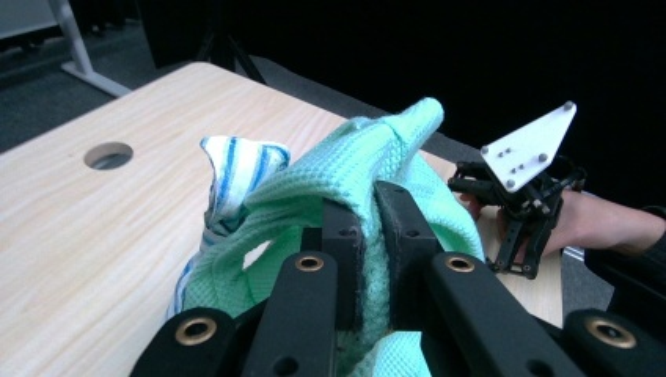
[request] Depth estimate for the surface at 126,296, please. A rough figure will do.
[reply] 0.28 m.
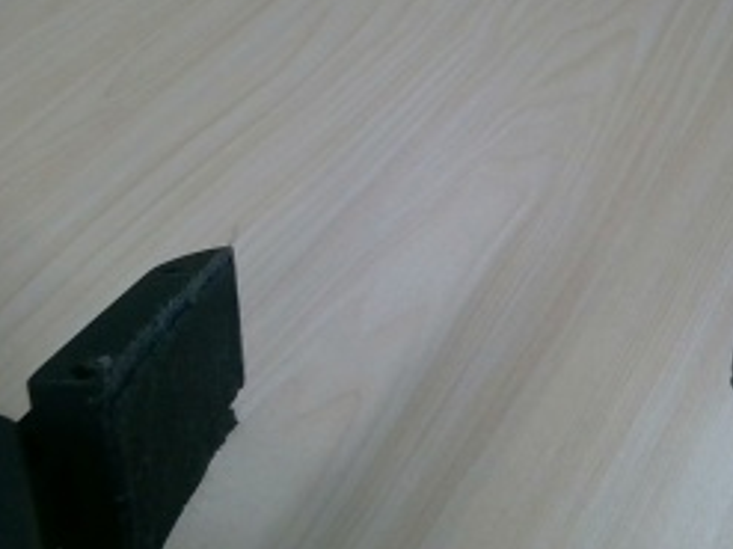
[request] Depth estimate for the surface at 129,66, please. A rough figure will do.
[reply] 0.32 m.
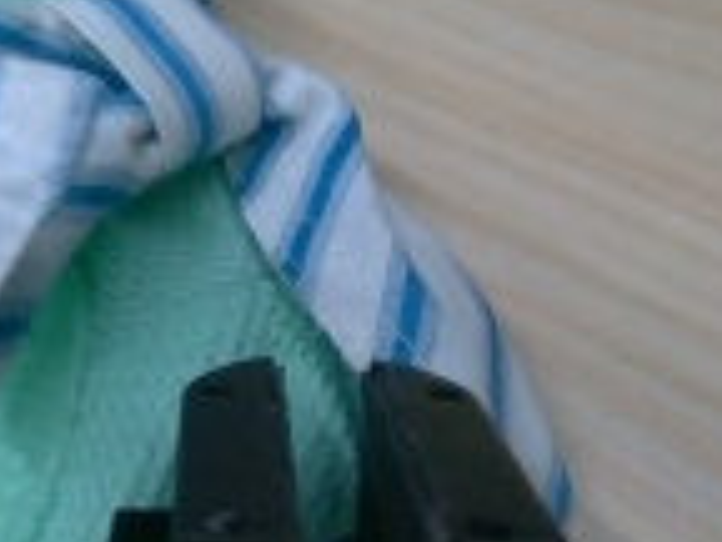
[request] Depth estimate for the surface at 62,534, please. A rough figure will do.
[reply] 0.10 m.
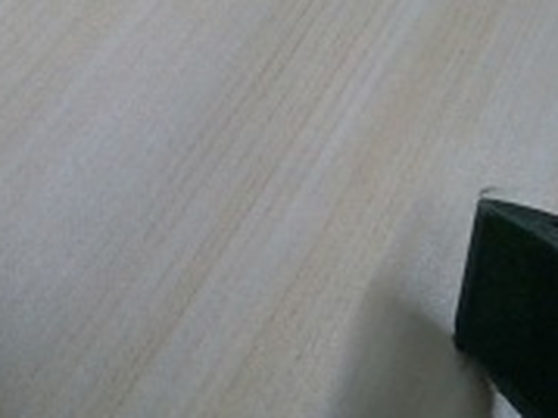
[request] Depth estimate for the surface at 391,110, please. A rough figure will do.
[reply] 0.13 m.
